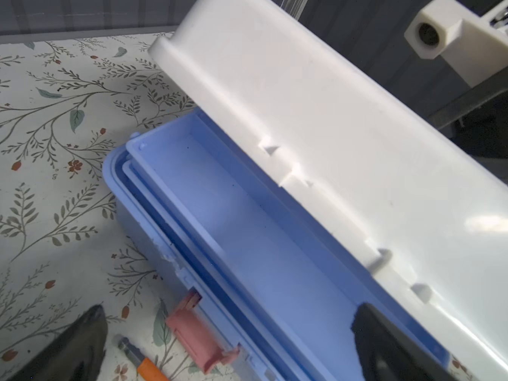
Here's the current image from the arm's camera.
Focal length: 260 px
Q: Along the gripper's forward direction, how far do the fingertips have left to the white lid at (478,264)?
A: 13 millimetres from the fingertips.
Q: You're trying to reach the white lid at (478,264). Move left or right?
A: I'm going with right.
